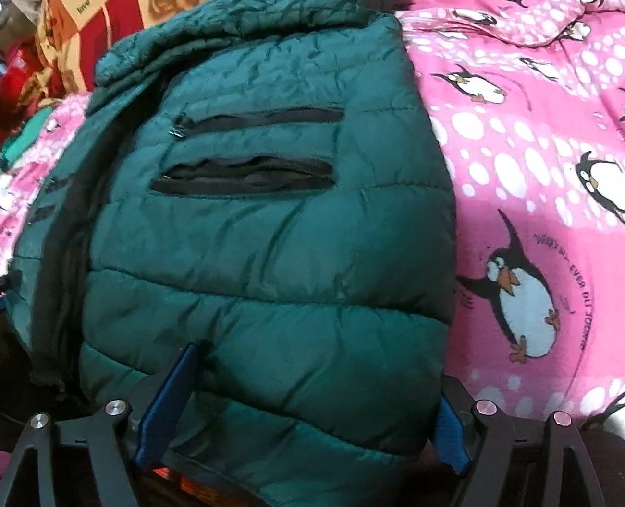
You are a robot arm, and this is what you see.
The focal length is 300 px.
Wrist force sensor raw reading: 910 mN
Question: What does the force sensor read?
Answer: 910 mN

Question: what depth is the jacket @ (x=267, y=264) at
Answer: 112 mm.

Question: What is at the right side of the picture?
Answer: Pink fabric with penguins

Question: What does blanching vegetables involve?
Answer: Brief boiling, then ice water

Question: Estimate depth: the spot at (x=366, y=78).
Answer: 147 mm.

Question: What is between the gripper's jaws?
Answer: The lower part of a dark green quilted garment is between the jaws.

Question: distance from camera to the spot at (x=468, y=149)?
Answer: 137 mm.

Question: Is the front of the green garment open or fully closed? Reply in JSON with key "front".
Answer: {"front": "open"}

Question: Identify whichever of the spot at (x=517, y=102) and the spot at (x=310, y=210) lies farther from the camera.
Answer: The spot at (x=517, y=102).

